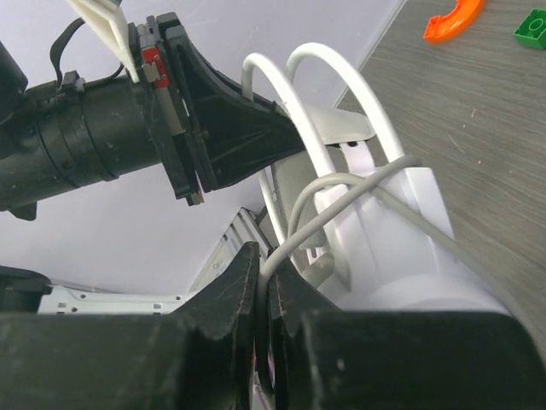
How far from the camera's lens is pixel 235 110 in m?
0.227

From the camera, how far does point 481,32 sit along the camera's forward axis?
47.2 cm

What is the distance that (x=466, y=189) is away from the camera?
0.417 m

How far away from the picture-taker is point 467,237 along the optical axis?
39.6 centimetres

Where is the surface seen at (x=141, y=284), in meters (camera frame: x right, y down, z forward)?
(-0.284, 0.172, 0.790)

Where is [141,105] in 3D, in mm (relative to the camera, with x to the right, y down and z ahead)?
(-67, -51, 188)

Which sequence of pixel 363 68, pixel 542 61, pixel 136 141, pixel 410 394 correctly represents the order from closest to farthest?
pixel 410 394 → pixel 136 141 → pixel 542 61 → pixel 363 68

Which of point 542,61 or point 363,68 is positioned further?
point 363,68

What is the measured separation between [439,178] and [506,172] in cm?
7.4

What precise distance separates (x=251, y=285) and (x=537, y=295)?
1.115 ft

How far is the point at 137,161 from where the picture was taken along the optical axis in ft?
0.718

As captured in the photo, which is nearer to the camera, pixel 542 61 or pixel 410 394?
pixel 410 394

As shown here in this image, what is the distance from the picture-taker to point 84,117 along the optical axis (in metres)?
0.200

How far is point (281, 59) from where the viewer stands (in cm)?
66.2

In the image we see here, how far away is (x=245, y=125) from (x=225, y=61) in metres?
0.440

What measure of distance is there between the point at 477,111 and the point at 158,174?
52.3 cm

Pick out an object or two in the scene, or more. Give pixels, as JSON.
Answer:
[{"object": "thin grey cord", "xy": [357, 189]}]

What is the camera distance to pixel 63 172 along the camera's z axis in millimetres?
206
